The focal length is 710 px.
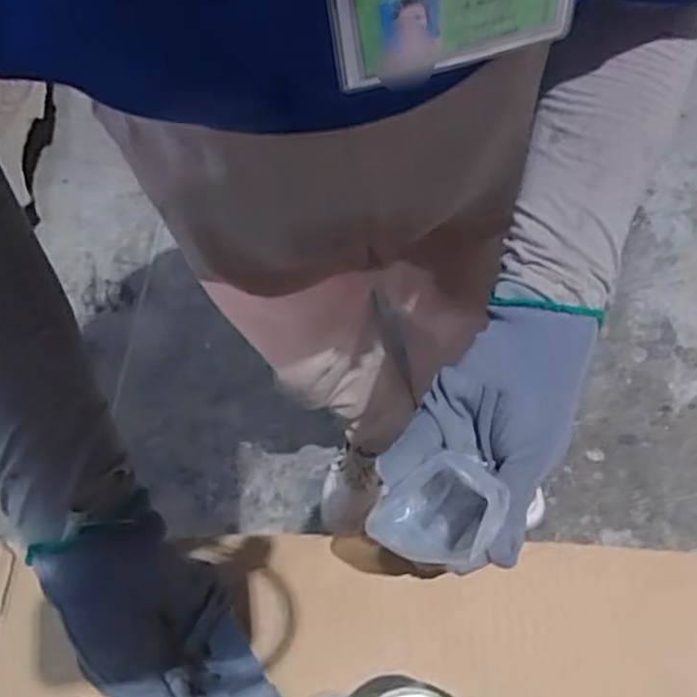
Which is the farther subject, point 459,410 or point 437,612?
point 437,612

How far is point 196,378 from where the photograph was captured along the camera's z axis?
1.329 meters

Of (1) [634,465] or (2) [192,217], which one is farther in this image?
(1) [634,465]

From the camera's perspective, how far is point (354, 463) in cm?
114.0

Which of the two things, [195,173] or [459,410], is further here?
[195,173]

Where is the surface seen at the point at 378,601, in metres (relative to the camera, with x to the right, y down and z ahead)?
(0.019, 0.154, 0.430)

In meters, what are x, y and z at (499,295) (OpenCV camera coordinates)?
(0.082, -0.029, 0.379)

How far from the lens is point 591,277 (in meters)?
0.365

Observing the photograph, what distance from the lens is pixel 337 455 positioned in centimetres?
124.5

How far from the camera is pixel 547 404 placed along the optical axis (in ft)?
1.161

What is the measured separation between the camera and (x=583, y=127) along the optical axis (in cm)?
36.5

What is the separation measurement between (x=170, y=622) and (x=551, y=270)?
0.886 ft

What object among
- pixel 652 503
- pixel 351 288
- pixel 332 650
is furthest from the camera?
pixel 652 503

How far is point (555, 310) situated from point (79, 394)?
25.0cm

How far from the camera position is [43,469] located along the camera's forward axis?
364 mm

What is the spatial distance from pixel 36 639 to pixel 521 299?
0.349m

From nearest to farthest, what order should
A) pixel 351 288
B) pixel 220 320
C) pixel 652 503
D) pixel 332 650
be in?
pixel 332 650 < pixel 351 288 < pixel 652 503 < pixel 220 320

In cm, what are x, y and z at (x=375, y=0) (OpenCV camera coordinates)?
(1.1, -12.7, 26.3)

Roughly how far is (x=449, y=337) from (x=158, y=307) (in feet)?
2.700

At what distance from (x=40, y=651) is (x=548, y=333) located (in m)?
0.350

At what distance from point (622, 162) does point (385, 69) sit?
0.521 feet

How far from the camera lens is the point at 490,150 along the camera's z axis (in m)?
0.519

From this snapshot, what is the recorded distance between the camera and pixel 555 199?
373mm
